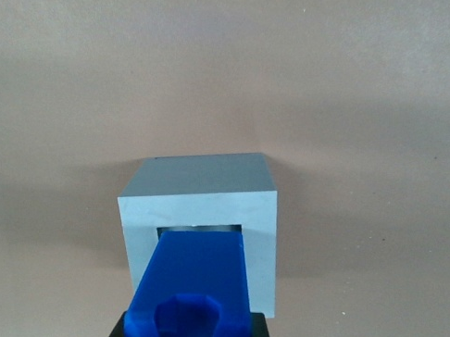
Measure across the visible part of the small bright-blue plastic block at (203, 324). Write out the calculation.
True size ~ 4.4 cm
Opposite edges: (125, 324), (250, 324)
Size in pixels = 250 - 125 = 125 px
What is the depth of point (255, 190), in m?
0.20
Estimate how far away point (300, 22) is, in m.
0.24
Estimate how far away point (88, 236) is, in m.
0.30
